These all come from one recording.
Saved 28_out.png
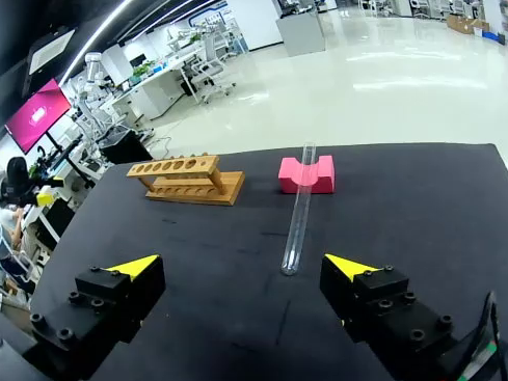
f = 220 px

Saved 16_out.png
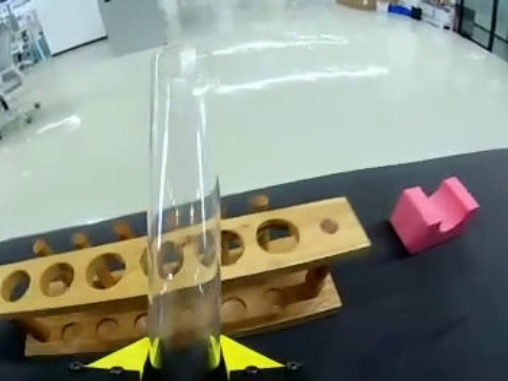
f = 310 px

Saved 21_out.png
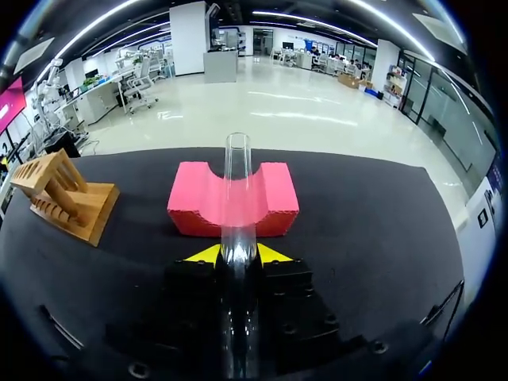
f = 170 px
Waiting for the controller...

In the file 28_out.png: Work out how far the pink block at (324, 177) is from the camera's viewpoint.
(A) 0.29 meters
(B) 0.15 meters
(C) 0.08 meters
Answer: A
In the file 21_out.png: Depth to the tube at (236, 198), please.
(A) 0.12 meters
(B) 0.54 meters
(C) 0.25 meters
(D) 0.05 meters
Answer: A
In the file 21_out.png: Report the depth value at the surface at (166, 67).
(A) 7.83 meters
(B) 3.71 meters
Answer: B
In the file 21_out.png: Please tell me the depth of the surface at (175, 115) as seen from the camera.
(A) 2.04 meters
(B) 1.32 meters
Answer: A
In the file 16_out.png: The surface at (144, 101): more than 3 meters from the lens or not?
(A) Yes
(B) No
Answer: B
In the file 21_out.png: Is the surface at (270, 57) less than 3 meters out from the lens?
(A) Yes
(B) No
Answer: B
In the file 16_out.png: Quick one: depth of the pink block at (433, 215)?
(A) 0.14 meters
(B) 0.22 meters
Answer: B
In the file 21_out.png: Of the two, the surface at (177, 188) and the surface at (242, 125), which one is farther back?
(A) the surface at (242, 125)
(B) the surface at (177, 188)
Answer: A
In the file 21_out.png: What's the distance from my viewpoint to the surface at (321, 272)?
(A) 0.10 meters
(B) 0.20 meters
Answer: A
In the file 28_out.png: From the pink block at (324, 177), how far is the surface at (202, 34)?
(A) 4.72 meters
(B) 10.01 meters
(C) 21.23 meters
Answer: A
